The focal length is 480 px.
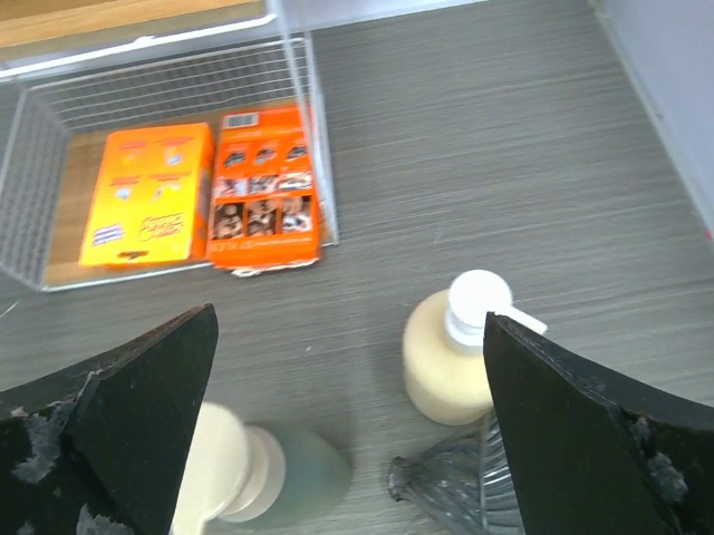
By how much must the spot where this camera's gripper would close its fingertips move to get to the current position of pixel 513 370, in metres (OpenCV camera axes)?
(0.043, 0.009, -0.028)

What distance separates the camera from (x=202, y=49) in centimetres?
61.3

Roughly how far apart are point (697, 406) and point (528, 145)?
18.05 inches

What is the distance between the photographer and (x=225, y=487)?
0.628ft

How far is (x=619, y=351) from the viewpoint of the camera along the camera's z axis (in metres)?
0.40

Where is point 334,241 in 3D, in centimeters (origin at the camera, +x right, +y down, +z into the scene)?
(-2.2, -2.5, 46.0)

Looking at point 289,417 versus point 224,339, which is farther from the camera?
point 224,339

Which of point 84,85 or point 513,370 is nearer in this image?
point 513,370

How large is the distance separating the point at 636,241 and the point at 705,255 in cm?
5.8

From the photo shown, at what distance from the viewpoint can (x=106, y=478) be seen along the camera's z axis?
0.09 meters

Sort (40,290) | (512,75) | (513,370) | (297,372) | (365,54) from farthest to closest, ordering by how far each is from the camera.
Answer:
(365,54) > (512,75) > (40,290) > (297,372) > (513,370)

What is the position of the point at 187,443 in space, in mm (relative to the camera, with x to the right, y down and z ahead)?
(-46, 47, 129)

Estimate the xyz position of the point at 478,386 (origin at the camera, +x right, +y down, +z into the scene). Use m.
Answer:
(0.072, 0.070, 0.285)

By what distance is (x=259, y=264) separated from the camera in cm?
43.8

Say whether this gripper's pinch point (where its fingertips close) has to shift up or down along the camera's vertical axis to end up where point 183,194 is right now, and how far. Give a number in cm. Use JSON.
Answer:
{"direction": "up", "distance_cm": 8.5}

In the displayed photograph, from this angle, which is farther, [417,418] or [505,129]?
[505,129]

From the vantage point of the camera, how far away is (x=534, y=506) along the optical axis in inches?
4.22

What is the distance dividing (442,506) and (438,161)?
327 mm

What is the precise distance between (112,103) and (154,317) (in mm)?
296

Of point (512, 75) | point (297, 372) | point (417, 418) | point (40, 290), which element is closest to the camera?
point (417, 418)

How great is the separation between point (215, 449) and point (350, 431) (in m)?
0.21

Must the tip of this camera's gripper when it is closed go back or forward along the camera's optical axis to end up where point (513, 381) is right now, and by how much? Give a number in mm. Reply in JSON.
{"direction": "back", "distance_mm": 28}

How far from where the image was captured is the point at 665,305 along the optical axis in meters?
0.41

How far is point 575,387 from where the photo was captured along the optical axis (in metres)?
0.09

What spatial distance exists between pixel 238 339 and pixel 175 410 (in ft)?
1.07

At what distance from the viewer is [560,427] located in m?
0.10

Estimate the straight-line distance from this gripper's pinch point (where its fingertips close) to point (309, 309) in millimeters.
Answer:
298
